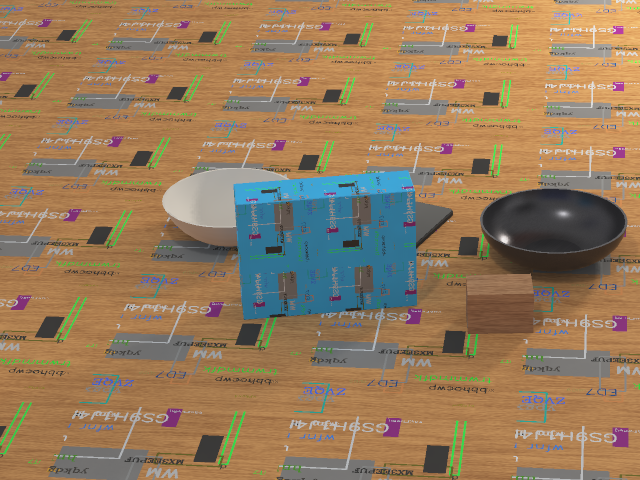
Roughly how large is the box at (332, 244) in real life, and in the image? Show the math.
Physical span ≈ 21.9 cm
Opposite edges: (238, 251), (415, 238)
Span in pixels = √((415 − 238)² + (251 − 238)²) = 177 px
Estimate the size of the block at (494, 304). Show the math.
Physical span ≈ 8.1 cm
Opposite edges: (466, 304), (533, 304)
Span in pixels = 533 − 466 = 67 px
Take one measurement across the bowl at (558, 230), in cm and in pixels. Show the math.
Physical span ≈ 18.6 cm
Opposite edges: (482, 230), (625, 230)
Span in pixels = 625 − 482 = 143 px
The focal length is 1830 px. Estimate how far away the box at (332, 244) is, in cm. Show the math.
Depth = focal length × physical span ÷ span in pixels = 1830 × 21.9 ÷ 177 = 226.4 cm
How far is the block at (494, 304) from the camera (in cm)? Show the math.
Depth = focal length × physical span ÷ span in pixels = 1830 × 8.1 ÷ 67 = 221.2 cm
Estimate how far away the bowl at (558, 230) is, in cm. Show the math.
Depth = focal length × physical span ÷ span in pixels = 1830 × 18.6 ÷ 143 = 238.0 cm
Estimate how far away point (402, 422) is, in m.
2.07
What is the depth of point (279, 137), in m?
2.80
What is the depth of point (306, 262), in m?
2.27
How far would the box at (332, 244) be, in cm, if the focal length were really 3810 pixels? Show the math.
Depth = focal length × physical span ÷ span in pixels = 3810 × 21.9 ÷ 177 = 471.4 cm
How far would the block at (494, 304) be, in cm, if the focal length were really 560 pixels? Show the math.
Depth = focal length × physical span ÷ span in pixels = 560 × 8.1 ÷ 67 = 67.7 cm
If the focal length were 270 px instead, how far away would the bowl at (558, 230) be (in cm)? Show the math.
Depth = focal length × physical span ÷ span in pixels = 270 × 18.6 ÷ 143 = 35.1 cm
